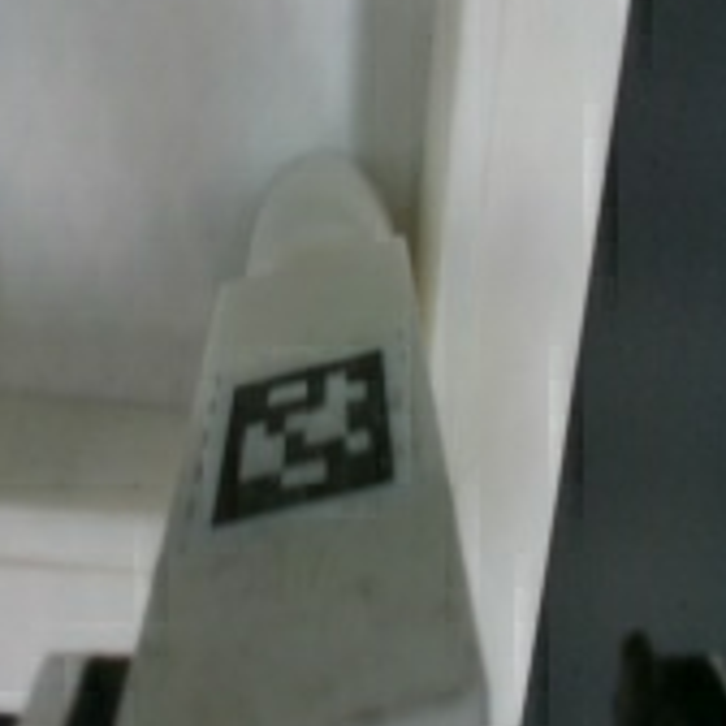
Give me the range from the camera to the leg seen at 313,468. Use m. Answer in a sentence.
The estimated depth of the leg seen at 313,468 from the camera is 0.078 m.
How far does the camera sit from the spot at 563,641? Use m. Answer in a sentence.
The spot at 563,641 lies at roughly 0.180 m from the camera.
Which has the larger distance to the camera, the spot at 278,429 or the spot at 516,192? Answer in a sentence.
Given the spot at 278,429 and the spot at 516,192, the farther one from the lens is the spot at 516,192.
